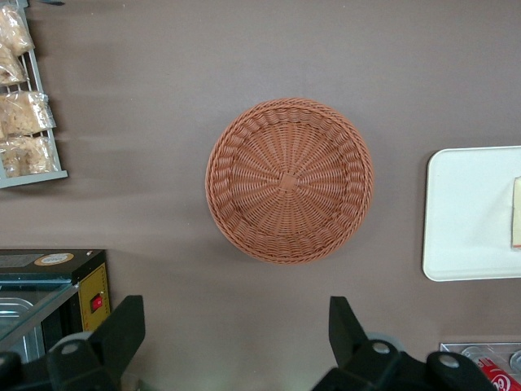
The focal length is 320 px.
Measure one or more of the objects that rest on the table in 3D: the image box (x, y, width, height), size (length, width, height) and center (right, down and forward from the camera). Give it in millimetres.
round wicker basket: [206, 98, 167, 166], [285, 281, 61], [49, -22, 577] mm

